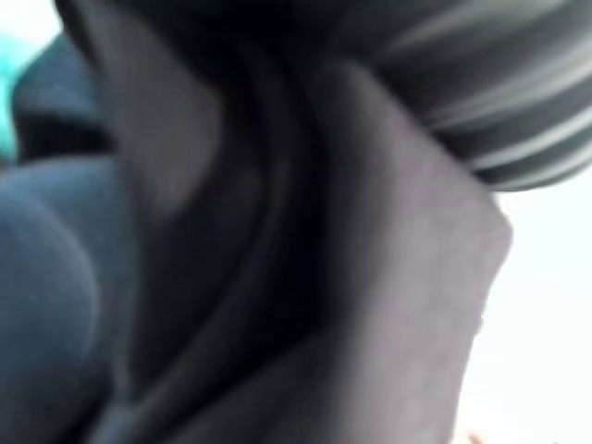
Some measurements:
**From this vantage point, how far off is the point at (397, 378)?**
I'd say 3.1 inches.

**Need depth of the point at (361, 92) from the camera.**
Maybe 2.6 inches.

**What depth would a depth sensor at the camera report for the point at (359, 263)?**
Approximately 3.0 inches.

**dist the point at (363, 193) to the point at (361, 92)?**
About 1.0 inches apart.

